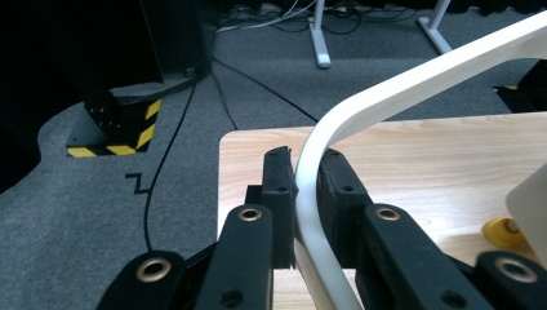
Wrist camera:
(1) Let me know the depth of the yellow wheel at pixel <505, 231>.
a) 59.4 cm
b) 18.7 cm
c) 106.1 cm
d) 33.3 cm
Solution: d
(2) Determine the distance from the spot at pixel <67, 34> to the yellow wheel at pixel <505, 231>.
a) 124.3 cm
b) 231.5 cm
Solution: a
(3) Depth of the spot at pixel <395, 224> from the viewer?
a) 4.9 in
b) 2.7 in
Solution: b
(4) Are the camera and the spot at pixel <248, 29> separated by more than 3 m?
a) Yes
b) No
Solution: b
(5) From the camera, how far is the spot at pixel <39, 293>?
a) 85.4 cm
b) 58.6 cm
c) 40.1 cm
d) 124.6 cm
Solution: a
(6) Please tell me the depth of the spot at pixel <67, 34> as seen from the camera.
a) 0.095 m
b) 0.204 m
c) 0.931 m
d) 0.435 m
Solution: c
